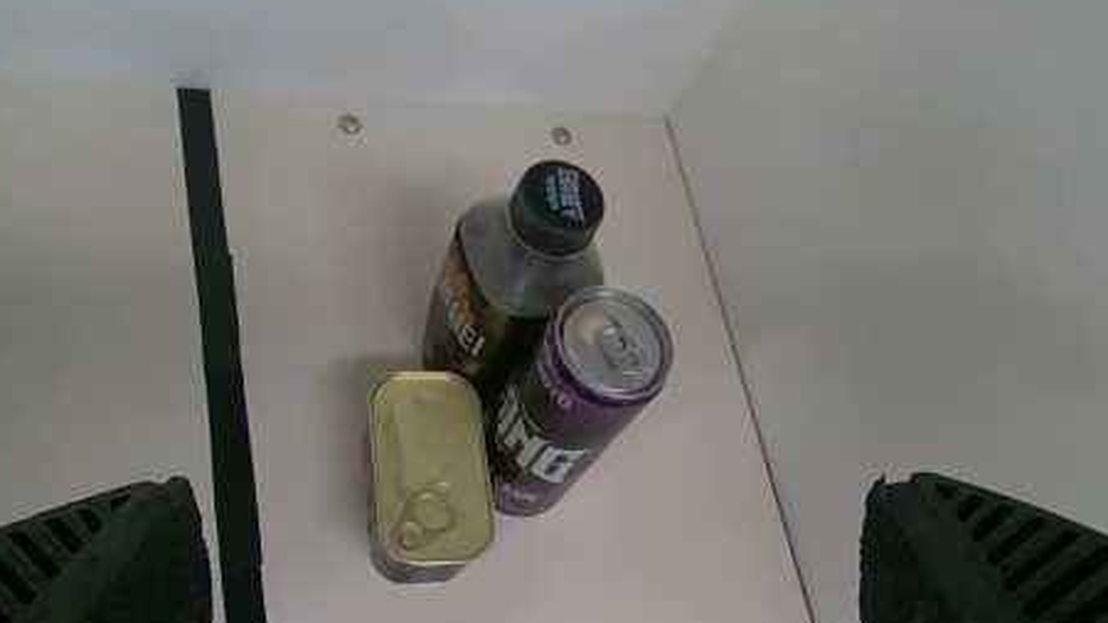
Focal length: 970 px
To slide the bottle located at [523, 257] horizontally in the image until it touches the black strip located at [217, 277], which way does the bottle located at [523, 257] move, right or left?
left

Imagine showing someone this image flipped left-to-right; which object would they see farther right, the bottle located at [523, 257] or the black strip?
the black strip

